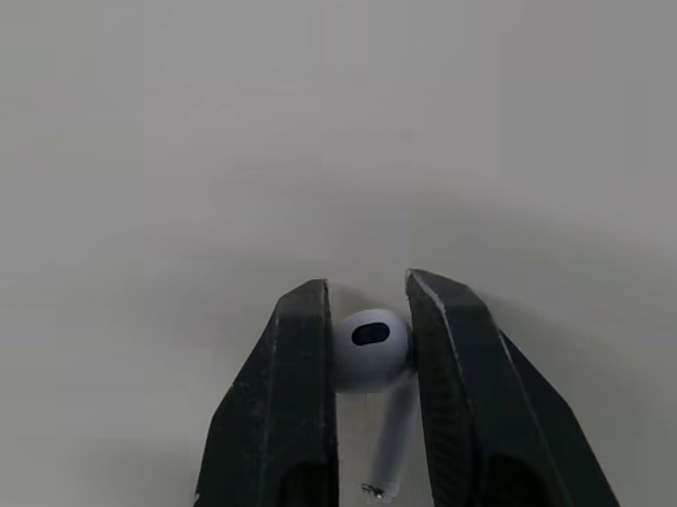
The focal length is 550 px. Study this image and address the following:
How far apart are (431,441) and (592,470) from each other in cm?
2.3

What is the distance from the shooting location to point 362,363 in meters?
0.09

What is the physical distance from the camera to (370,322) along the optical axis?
0.301ft

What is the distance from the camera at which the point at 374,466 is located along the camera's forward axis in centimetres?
9.9

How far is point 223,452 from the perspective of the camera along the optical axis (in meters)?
0.06

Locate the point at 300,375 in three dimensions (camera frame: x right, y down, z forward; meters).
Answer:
(-0.005, 0.015, 0.069)

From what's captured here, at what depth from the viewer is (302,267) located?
0.368 feet

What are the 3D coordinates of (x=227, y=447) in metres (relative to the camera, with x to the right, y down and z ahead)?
(-0.013, 0.023, 0.064)

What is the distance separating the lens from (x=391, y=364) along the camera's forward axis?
0.291ft

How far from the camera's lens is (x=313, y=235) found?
0.375ft

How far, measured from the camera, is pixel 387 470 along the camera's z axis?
9.8 centimetres

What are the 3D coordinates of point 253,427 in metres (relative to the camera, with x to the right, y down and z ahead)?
(-0.010, 0.021, 0.065)

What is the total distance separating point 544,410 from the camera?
66mm
